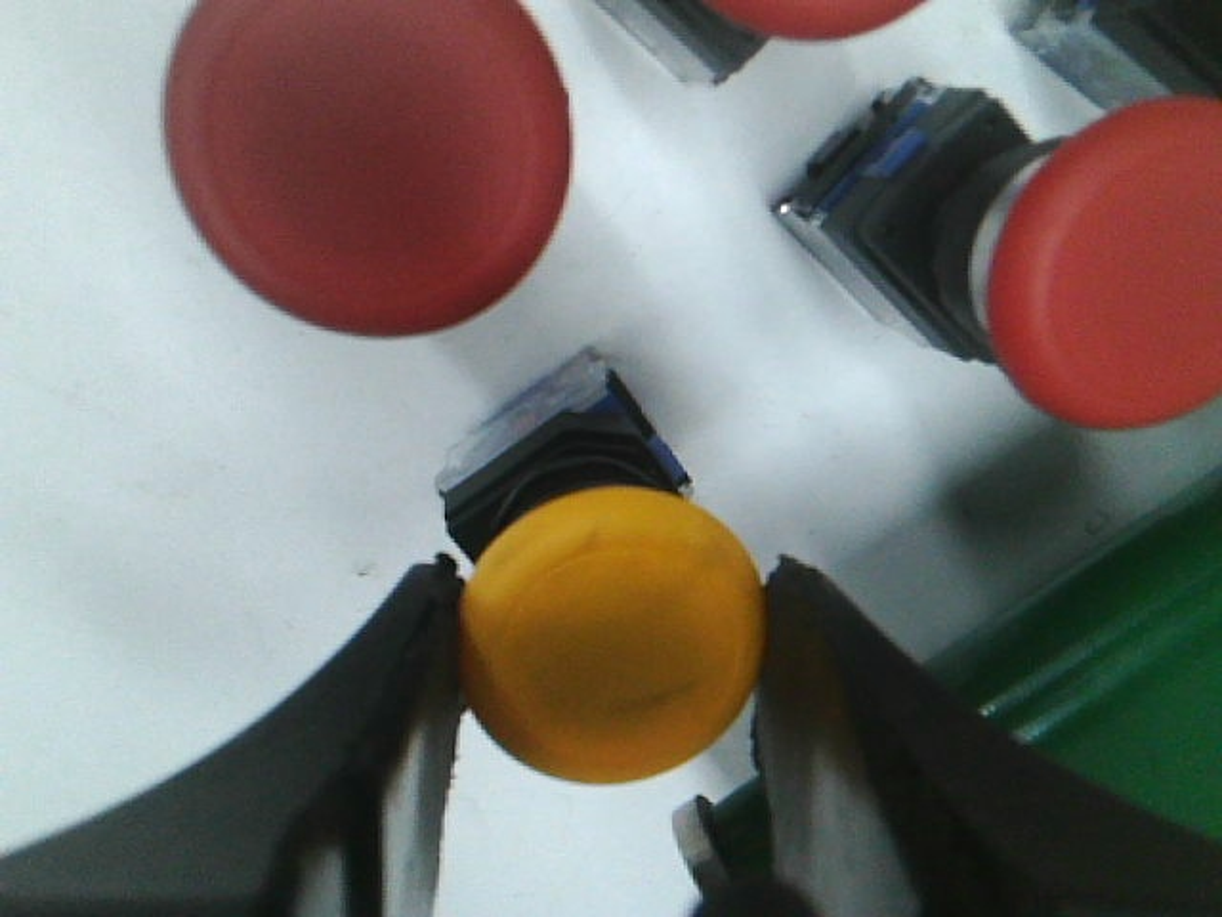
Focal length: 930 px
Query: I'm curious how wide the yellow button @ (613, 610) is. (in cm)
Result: 3.7 cm
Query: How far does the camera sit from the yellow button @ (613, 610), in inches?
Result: 4.4 in
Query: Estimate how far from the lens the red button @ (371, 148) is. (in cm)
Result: 8.8 cm
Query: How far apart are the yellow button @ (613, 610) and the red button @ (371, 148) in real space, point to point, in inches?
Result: 2.3 in
